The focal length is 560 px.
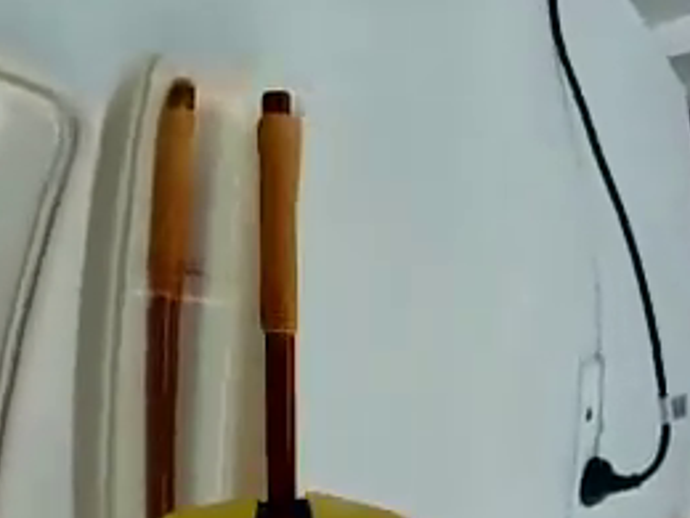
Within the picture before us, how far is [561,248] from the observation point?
34.8cm

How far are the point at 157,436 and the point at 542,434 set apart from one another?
0.251m

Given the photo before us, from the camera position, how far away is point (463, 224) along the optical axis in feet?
0.874

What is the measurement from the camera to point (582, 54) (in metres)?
0.434

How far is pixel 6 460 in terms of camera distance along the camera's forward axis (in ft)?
0.381

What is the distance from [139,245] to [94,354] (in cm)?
3.2

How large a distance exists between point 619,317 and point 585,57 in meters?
0.222

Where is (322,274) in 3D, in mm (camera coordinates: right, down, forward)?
(-8, 6, 199)

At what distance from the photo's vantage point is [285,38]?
0.647 feet

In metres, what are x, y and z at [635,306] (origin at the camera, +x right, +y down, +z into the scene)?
(0.269, 0.044, 0.467)

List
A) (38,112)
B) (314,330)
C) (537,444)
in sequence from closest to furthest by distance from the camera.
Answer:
(38,112) < (314,330) < (537,444)

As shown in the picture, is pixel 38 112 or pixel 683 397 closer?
pixel 38 112

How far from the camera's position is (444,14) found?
27.9 cm

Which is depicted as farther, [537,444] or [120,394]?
[537,444]

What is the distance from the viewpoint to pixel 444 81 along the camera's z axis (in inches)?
10.58

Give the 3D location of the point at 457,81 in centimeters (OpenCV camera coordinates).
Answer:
(6.0, -9.1, 27.8)

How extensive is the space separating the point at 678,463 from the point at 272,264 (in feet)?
2.426

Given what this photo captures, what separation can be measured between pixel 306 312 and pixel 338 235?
0.106 ft

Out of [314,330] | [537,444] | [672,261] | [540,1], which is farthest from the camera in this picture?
[672,261]

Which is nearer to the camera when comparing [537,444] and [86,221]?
[86,221]

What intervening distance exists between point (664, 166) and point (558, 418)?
17.63 inches

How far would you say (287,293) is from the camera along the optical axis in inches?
4.74

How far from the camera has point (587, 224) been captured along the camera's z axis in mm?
389
